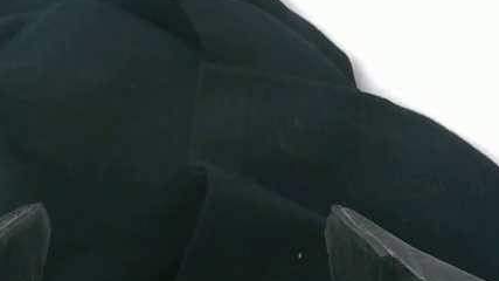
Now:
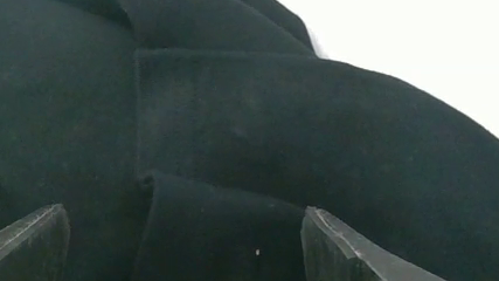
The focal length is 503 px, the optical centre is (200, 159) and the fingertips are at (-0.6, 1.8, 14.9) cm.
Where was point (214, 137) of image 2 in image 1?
[262, 148]
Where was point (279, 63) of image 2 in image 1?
[326, 91]
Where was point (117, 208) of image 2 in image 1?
[171, 206]
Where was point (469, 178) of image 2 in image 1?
[490, 215]
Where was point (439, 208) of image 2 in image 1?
[461, 239]
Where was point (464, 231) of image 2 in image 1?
[481, 261]
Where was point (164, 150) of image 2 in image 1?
[216, 154]
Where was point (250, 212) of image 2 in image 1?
[293, 215]
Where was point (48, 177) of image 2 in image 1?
[109, 167]
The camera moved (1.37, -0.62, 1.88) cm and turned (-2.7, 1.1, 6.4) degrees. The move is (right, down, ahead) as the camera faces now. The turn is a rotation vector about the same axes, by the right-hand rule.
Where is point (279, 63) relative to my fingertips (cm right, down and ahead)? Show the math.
Match in image 1: (326, 91)
Lens distortion: small
Without the rotation = (326, 91) rotated by (2.7, -1.1, -6.4) degrees = (307, 54)
Shift in x = 307 - 279 = 28 px
Pixels from centre = 307 - 200 = 107 px
Depth = (focal length * move right - pixels from centre * move ahead) / shift = (503 * 1.37 - 107 * 1.88) / 28 = (689.11 - 201.16) / 28 = 487.95 / 28 = 17.4 cm
Right of the camera = (x - centre x) * depth / focal length = (279 - 200) * 17.4 / 503 = 2.7 cm
Down from the camera = (y - centre y) * depth / focal length = (63 - 159) * 17.4 / 503 = -3.3 cm
From the fingertips = (right, down, depth) - fingertips = (2.7, -3.3, 17.4) - (-0.6, 1.8, 14.9) = (3.3, -5.1, 2.5) cm
Between the fingers? no
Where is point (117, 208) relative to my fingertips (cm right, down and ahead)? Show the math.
Match in image 1: (171, 206)
Lens distortion: small
Without the rotation = (171, 206) rotated by (2.7, -1.1, -6.4) degrees = (166, 186)
Shift in x = 166 - 117 = 49 px
Pixels from centre = 166 - 200 = -34 px
Depth = (focal length * move right - pixels from centre * move ahead) / shift = (503 * 1.37 - (-34) * 1.88) / 49 = (689.11 - (-63.92)) / 49 = 753.03 / 49 = 15.4 cm
Right of the camera = (x - centre x) * depth / focal length = (117 - 200) * 15.4 / 503 = -2.5 cm
Down from the camera = (y - centre y) * depth / focal length = (208 - 159) * 15.4 / 503 = 1.5 cm
From the fingertips = (right, down, depth) - fingertips = (-2.5, 1.5, 15.4) - (-0.6, 1.8, 14.9) = (-1.9, -0.3, 0.5) cm
Between the fingers? maybe
